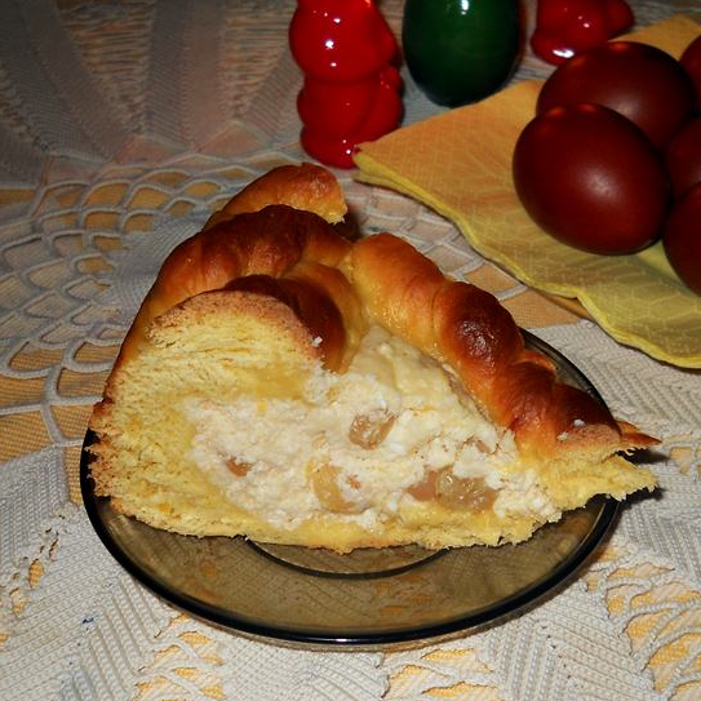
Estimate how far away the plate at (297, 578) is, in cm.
31.5
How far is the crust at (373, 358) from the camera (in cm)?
30.9
